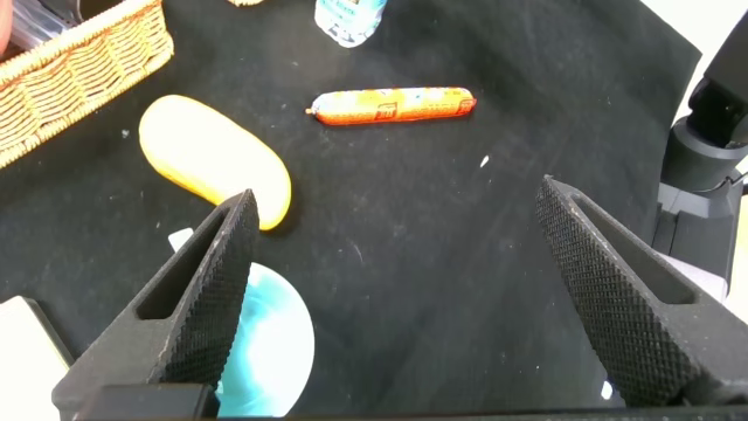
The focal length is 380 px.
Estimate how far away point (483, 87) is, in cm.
41.5
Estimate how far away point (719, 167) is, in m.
0.461
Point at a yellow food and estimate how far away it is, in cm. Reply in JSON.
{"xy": [203, 152], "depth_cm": 25.3}
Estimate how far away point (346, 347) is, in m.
0.271
